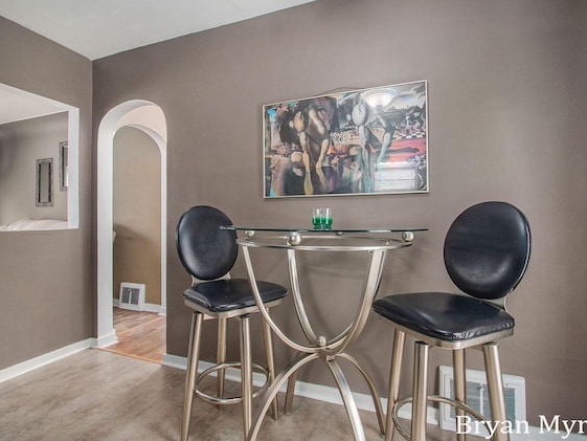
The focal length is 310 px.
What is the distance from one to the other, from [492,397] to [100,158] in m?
3.32

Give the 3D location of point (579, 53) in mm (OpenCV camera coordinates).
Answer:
(1455, -847, 1549)

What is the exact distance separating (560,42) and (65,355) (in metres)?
4.10

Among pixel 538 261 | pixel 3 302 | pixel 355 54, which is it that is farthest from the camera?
pixel 3 302

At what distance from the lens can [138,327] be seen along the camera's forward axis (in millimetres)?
3426

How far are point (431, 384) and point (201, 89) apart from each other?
260 cm

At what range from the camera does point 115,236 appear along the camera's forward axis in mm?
4188

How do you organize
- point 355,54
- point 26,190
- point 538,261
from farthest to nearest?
point 26,190
point 355,54
point 538,261

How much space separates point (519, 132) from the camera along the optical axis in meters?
1.65

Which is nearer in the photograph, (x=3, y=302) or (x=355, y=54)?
(x=355, y=54)

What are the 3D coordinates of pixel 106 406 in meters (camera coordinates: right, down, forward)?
(-1.16, 1.15, 1.96)

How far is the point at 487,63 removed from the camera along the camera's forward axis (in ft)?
5.58

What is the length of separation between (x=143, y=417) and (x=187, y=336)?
67 centimetres

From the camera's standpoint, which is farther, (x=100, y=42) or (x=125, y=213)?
(x=125, y=213)

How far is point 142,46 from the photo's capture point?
2701 mm

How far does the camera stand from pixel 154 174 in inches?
157

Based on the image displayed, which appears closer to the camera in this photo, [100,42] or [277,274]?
[277,274]

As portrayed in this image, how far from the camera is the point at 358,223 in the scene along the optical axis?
1.99m

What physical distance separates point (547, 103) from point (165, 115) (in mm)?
2620

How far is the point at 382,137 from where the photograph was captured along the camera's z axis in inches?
74.5

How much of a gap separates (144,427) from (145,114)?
10.6ft

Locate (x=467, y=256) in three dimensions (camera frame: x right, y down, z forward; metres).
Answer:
(0.79, 0.16, 1.40)

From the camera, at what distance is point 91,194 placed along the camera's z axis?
2947 mm
